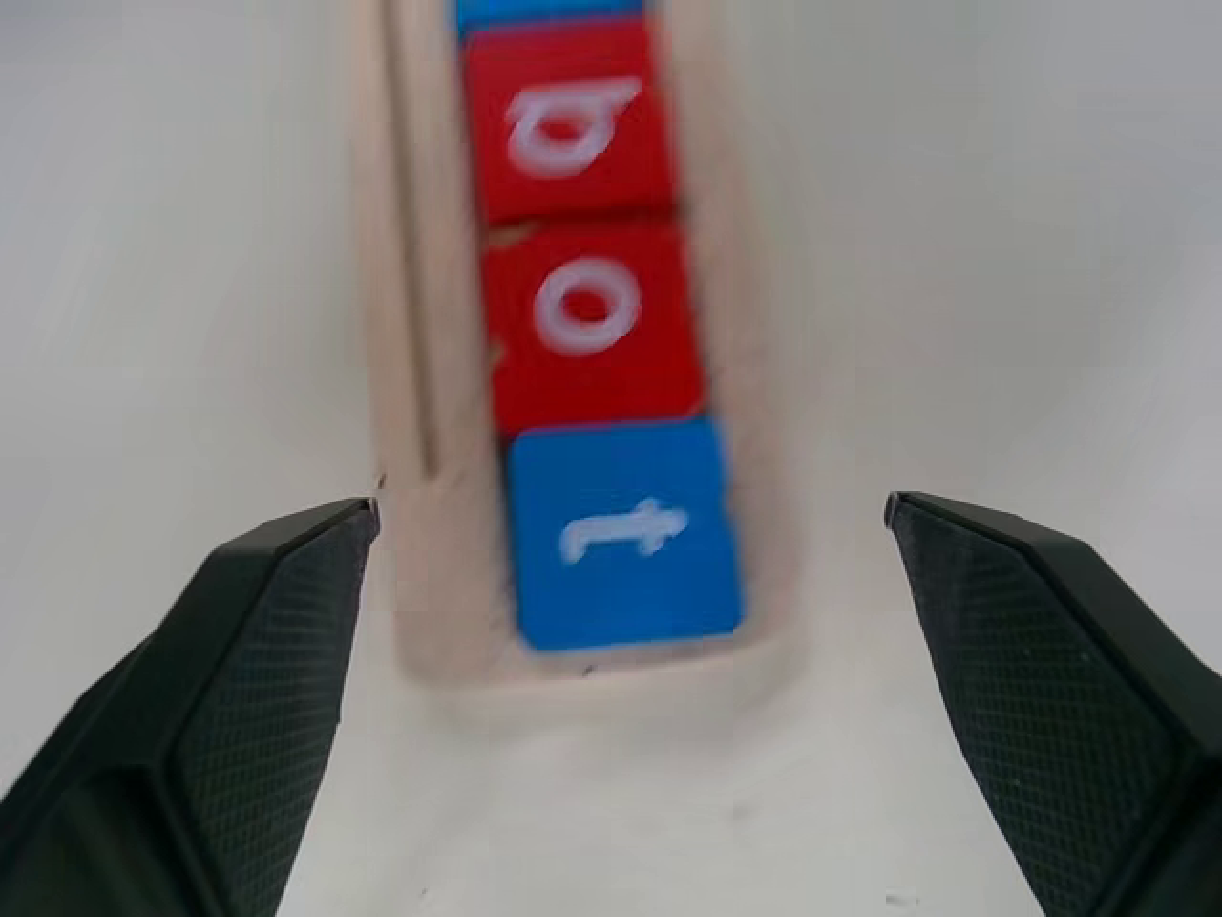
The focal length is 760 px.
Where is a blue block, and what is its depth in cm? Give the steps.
Pixel: (625, 558)
Edges: (513, 545), (730, 527)
Size in pixels = √((730 − 513)² + (545 − 527)²) = 218 px
Real size ≈ 3.0 cm
Depth = focal length × real size / size in pixels = 760 × 3.0 / 218 = 10.5 cm
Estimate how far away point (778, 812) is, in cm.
11.3
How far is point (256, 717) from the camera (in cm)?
6.7
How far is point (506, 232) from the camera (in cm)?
11.5
